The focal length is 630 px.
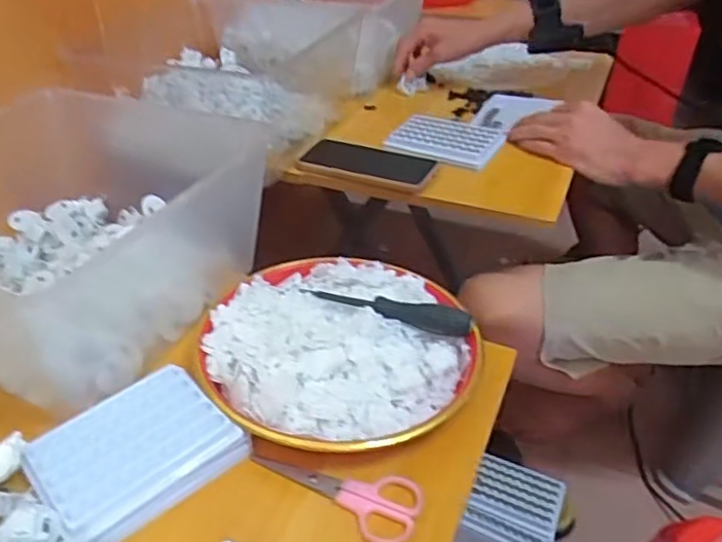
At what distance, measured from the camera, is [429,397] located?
0.475m

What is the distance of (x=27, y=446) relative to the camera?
1.300 feet

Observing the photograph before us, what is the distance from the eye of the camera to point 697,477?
3.302ft

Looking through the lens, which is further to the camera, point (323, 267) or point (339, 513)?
point (323, 267)

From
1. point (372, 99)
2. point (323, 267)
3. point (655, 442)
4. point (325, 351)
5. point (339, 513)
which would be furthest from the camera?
point (655, 442)

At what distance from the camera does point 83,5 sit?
2.734 feet

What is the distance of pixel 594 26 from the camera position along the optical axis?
39.14 inches

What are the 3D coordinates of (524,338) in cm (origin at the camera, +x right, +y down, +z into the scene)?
(18.6, 8.0, 77.2)

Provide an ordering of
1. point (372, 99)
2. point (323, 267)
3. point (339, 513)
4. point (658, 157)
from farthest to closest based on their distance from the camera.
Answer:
point (372, 99), point (658, 157), point (323, 267), point (339, 513)

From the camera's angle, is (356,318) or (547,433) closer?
(356,318)

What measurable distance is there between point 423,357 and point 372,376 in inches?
1.75

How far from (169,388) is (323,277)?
0.607ft

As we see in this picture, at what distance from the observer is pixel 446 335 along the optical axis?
511 mm

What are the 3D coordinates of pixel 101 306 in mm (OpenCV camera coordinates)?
(-213, 30, 491)

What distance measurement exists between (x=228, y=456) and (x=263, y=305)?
0.145 meters

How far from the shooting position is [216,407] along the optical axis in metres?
0.431

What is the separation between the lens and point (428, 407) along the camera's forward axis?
46.8 cm

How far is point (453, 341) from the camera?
50.9cm

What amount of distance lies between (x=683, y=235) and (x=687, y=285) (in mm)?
222

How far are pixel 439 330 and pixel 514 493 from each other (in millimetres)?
465

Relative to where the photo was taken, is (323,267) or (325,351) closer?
(325,351)

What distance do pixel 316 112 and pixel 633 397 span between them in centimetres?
70.2

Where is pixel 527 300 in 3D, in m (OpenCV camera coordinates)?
(0.187, 0.035, 0.763)
